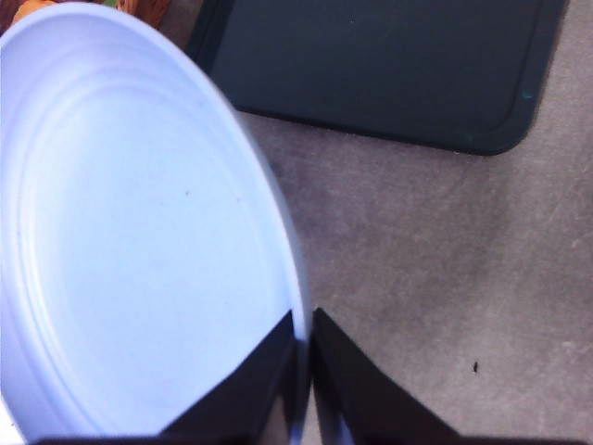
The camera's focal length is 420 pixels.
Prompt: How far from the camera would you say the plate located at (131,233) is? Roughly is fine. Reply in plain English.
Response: Judging by eye, the plate located at (131,233) is 0.16 m from the camera.

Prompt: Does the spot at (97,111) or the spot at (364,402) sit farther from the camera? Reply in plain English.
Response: Checking the spot at (97,111) against the spot at (364,402), the farther from the camera turns out to be the spot at (97,111).

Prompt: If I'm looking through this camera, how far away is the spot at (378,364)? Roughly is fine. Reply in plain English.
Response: The depth at the spot at (378,364) is 0.25 m.

